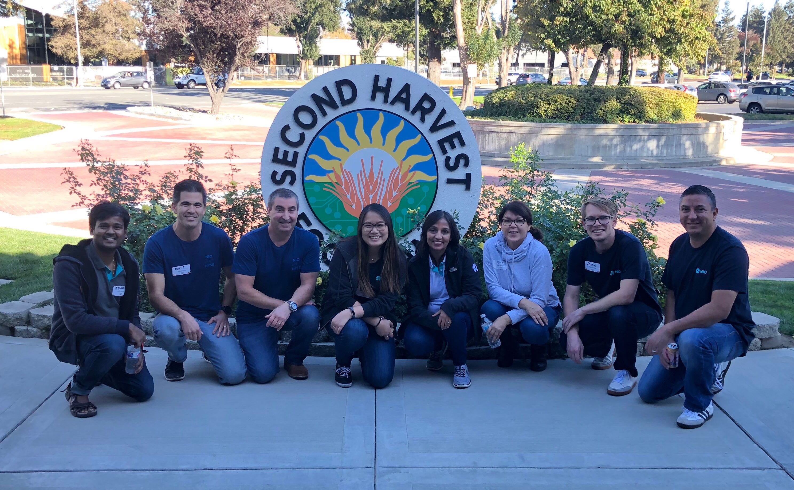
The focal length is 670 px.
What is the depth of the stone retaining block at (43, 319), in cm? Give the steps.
Edge pixels: (47, 305), (47, 330)
Real span: about 17.7 cm
Apparent span = 330 - 305 = 25 px
Depth = focal length * real span / apparent span = 670 * 17.7 / 25 = 474.4 cm
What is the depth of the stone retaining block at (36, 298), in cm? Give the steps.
Edge pixels: (19, 300), (54, 295)
Real span: about 26.4 cm
Apparent span = sqrt((54 - 19)^2 + (300 - 295)^2) = 35 px
Depth = focal length * real span / apparent span = 670 * 26.4 / 35 = 505.4 cm
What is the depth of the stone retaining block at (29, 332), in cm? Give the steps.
Edge pixels: (14, 330), (49, 333)
Real span: about 24.8 cm
Apparent span = sqrt((49 - 14)^2 + (333 - 330)^2) = 35 px
Depth = focal length * real span / apparent span = 670 * 24.8 / 35 = 474.7 cm
